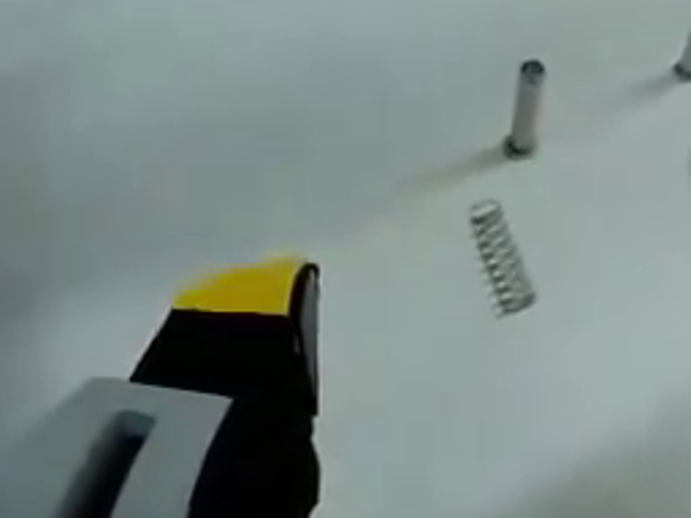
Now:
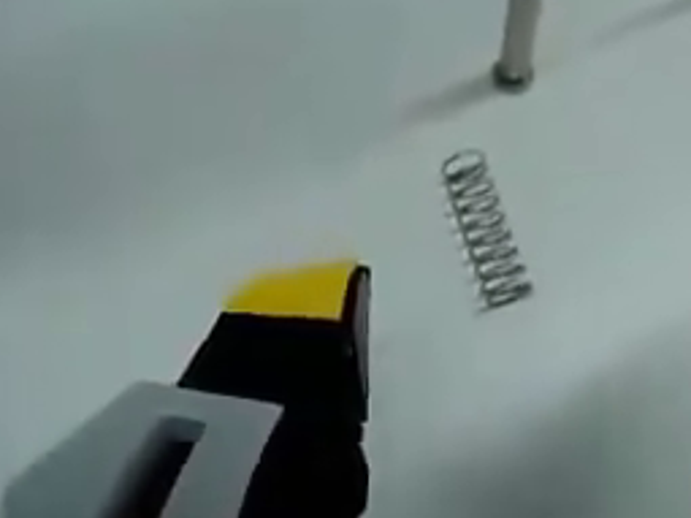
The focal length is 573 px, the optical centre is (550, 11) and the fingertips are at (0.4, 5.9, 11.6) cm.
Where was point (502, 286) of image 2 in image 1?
[515, 296]
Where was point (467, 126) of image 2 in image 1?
[482, 185]
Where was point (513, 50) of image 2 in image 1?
[521, 128]
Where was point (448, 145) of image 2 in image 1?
[472, 196]
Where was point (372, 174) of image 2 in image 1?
[391, 232]
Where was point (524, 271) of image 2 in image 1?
[533, 285]
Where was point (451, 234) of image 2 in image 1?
[476, 262]
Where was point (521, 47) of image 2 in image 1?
[527, 126]
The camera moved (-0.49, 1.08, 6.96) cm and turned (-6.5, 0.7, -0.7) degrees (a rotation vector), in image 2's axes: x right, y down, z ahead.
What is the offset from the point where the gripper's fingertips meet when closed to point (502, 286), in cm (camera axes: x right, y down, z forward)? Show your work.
In image 1: (515, 296)
Lens distortion: too large to triangulate
Estimated depth ≈ 16.8 cm
Right of the camera ≈ -1.5 cm
Down from the camera ≈ 8.8 cm
Offset = (right, down, depth) - fingertips = (-1.5, 8.8, 16.8) - (0.4, 5.9, 11.6) = (-1.9, 2.9, 5.2) cm
Is that point where the fingertips would close? no
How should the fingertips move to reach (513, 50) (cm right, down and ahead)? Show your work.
In image 1: (521, 128)
Lens distortion: too large to triangulate
Estimated depth ≈ 21.0 cm
Right of the camera = (x - centre x) · depth / focal length = (513 - 550) · 21.0 / 573 = -1.4 cm
Down from the camera = (y - centre y) · depth / focal length = (50 - 11) · 21.0 / 573 = 1.4 cm
Offset = (right, down, depth) - fingertips = (-1.4, 1.4, 21.0) - (0.4, 5.9, 11.6) = (-1.8, -4.5, 9.4) cm
Is that point where the fingertips would close? no
